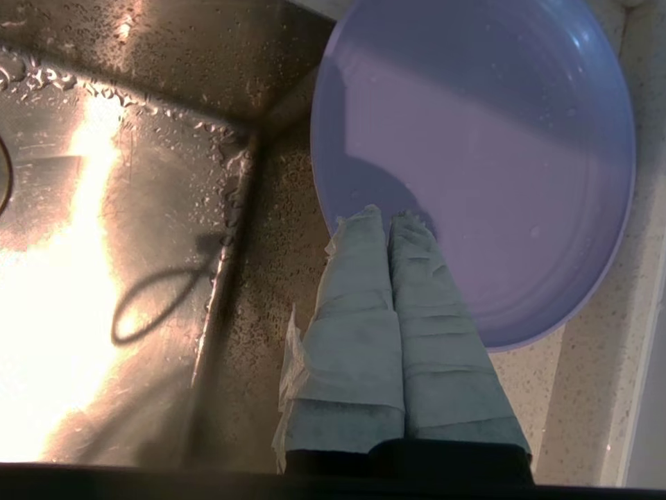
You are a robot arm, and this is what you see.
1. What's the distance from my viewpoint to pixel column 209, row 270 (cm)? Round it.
45 centimeters
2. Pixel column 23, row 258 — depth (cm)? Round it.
39 centimeters
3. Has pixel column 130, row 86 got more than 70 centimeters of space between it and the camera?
no
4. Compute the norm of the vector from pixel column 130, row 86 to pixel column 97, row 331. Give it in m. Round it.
0.22 meters
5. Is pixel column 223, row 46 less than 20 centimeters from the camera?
no
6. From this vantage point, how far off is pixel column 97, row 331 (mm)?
408 millimeters
